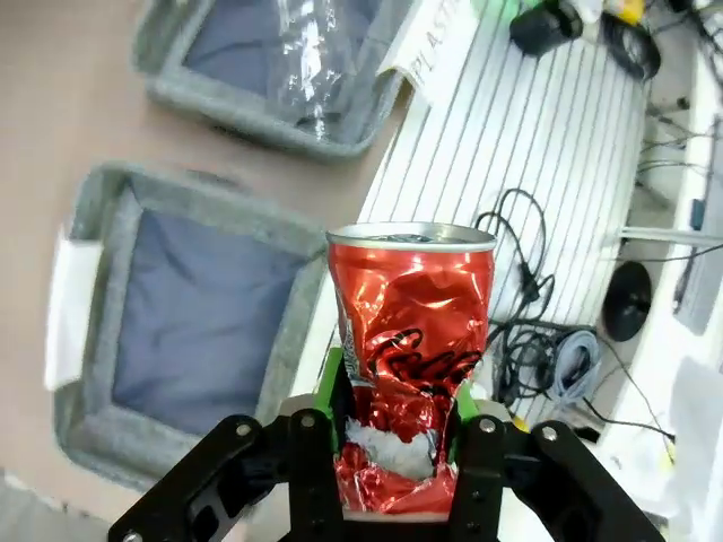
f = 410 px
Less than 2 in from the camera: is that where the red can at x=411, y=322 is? no
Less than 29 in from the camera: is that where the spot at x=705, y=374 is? yes
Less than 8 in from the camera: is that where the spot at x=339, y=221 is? no
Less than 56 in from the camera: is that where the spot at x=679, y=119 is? yes
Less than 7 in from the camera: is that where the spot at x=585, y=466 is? yes
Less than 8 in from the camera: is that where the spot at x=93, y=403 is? no
